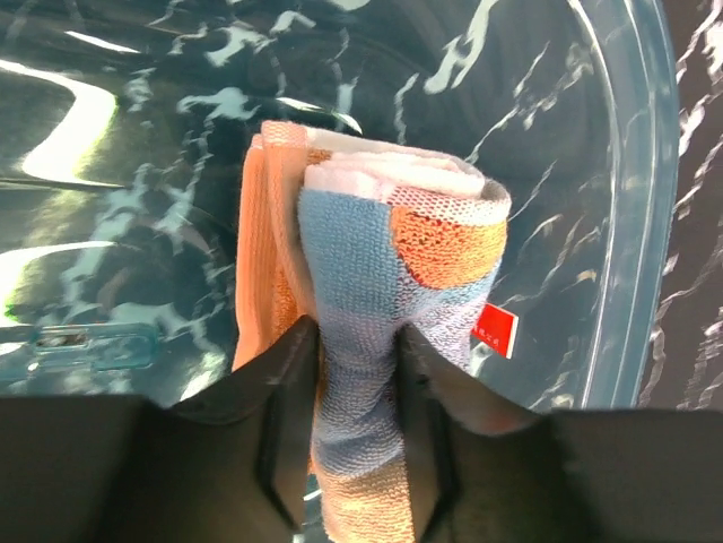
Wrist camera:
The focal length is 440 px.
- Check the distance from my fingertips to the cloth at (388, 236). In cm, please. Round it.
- ~5 cm
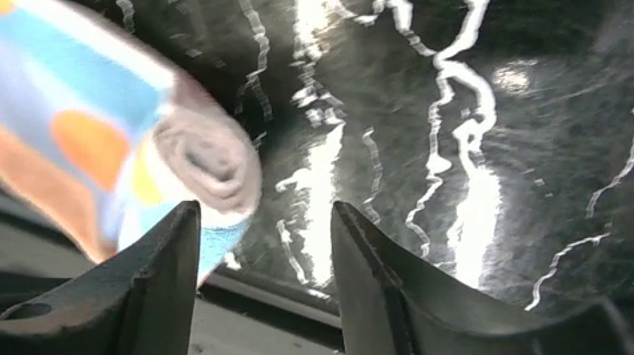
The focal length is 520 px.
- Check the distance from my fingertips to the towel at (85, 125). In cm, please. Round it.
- ~12 cm
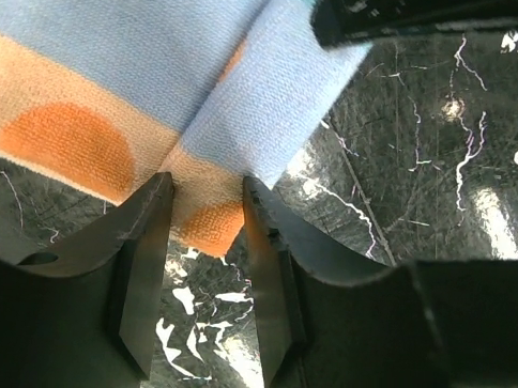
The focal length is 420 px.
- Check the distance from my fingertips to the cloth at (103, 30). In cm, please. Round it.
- ~6 cm
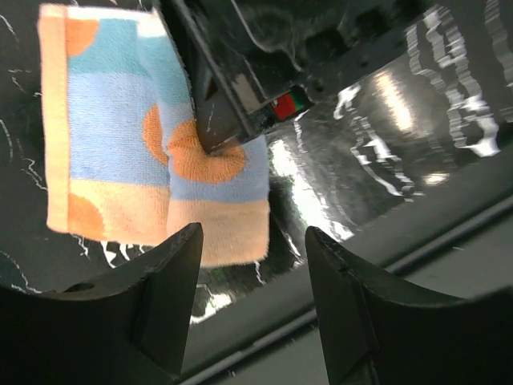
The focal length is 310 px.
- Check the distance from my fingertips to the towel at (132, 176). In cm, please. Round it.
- ~8 cm
